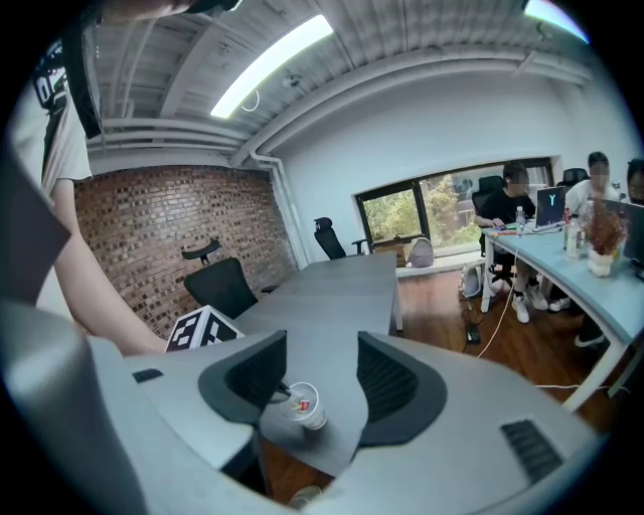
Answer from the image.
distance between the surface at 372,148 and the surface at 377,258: 5.5 feet
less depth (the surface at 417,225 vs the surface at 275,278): The surface at 417,225
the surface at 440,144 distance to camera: 4.6 feet
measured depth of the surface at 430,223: 6.3 feet
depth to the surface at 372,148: 5.8 feet
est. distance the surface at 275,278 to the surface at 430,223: 8.3 feet
